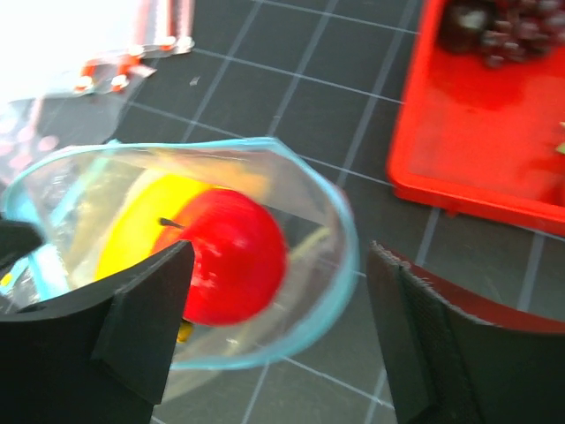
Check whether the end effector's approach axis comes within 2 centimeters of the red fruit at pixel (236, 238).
no
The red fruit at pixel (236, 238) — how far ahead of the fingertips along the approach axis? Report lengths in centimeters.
2.5
